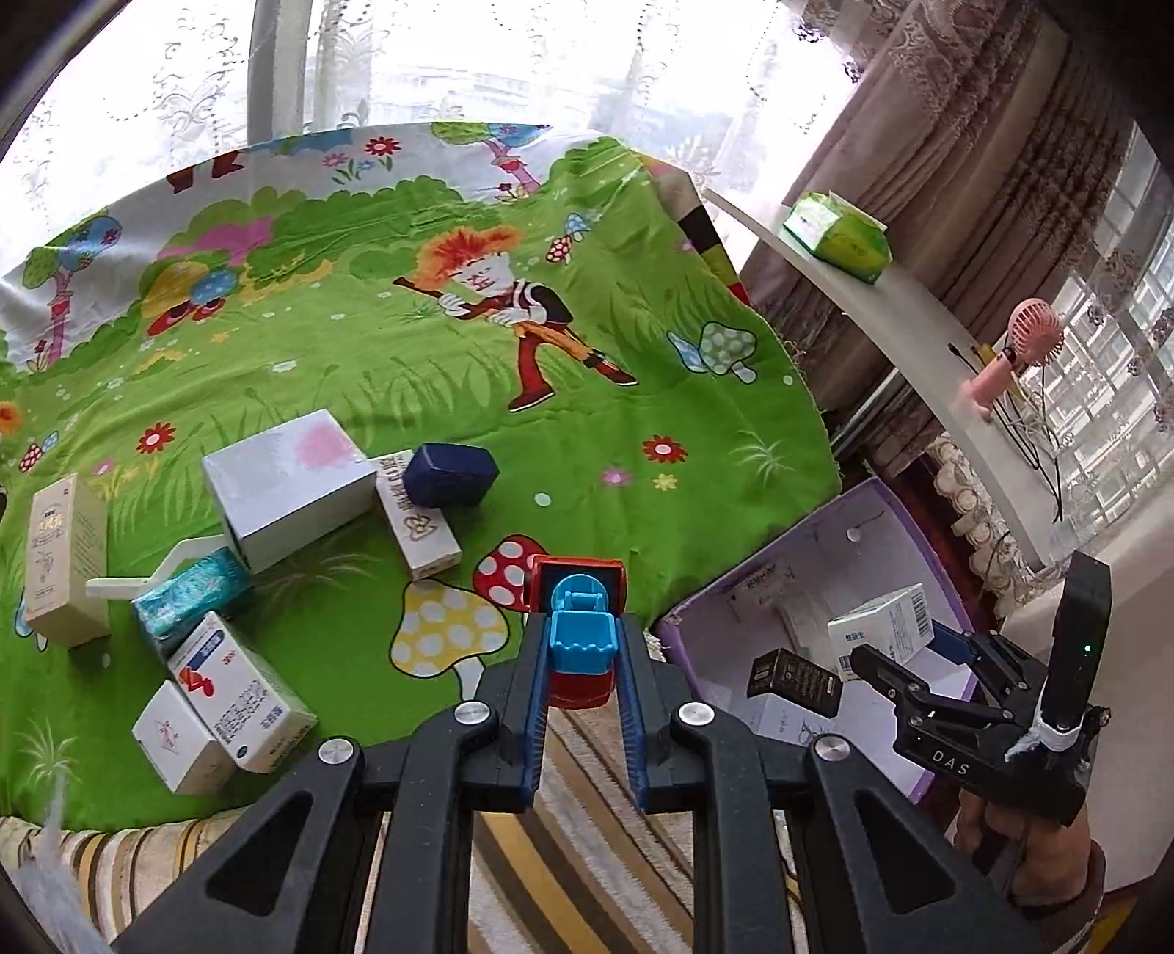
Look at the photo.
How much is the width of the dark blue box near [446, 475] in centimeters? 3.5
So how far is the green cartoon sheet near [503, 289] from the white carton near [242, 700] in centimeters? 39.9
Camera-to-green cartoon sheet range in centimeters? 40.1
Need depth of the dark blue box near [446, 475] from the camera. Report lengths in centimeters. 23.5
